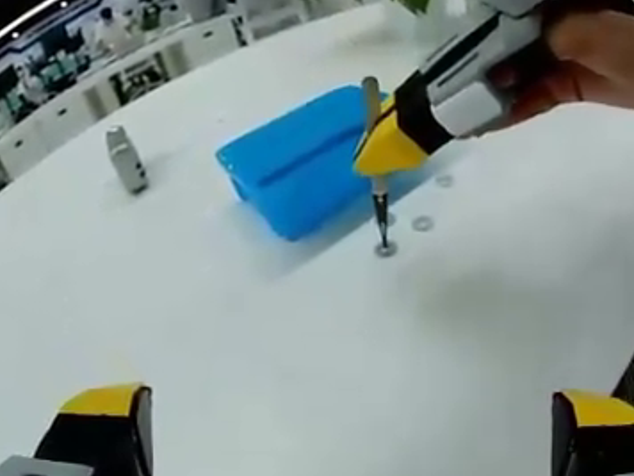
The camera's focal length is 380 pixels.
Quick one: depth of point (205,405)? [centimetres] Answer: 21.1cm.
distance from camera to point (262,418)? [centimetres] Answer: 19.7cm.
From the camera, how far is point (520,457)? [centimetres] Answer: 13.9cm.
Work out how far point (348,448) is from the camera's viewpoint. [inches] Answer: 6.8in.
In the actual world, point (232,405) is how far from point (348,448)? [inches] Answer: 3.0in.
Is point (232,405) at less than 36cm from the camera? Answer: Yes.
